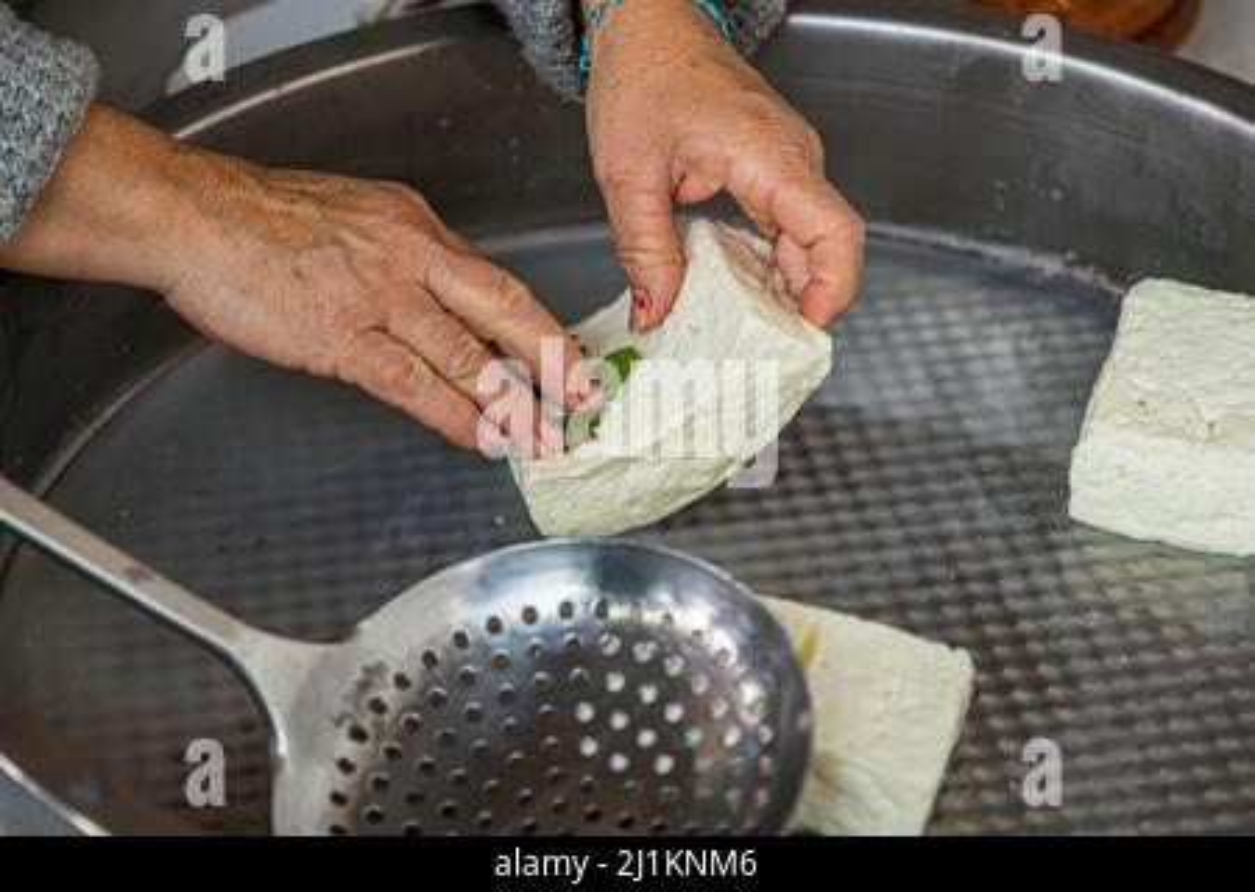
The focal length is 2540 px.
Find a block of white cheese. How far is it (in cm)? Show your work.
Position in the image: (684, 394)
Edges: (561, 533), (779, 277)
Size in the image = √((779 - 561)² + (533 - 277)²) = 336 px
Actual size ≈ 13.0 cm
Distance = focal length · actual size / size in the image = 2540 · 13.0 / 336 = 98.3 cm
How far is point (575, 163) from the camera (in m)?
1.153
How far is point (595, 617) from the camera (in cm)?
92.6
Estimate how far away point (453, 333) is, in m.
0.996
